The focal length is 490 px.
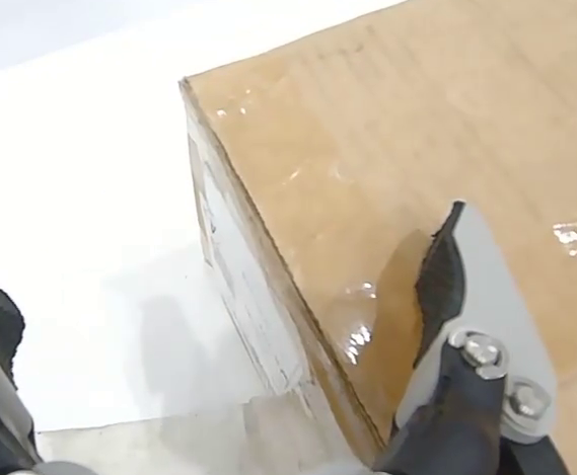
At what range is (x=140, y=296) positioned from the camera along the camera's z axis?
0.28 metres

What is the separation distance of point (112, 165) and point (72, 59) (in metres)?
0.10

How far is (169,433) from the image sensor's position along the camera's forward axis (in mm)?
257

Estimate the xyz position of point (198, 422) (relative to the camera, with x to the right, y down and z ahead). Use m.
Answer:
(-0.048, 0.098, 0.261)

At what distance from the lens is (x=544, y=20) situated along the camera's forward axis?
0.632ft

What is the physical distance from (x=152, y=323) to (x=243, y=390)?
0.06 meters

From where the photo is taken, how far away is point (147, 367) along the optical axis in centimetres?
27.0

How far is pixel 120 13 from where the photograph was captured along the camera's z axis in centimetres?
118.7

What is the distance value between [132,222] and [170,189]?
0.03 metres

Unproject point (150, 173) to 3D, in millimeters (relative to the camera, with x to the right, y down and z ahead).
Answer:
(-91, -42, 314)

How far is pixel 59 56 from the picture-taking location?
13.37 inches

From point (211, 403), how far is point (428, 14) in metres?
0.21

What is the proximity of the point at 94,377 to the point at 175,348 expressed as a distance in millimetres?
48

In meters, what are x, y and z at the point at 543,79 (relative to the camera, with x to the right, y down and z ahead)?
(0.088, -0.055, 0.178)

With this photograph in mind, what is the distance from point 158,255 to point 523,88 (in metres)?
0.21

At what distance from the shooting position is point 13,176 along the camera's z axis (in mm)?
300

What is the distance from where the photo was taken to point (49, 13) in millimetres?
1163

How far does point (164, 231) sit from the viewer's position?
0.30 metres
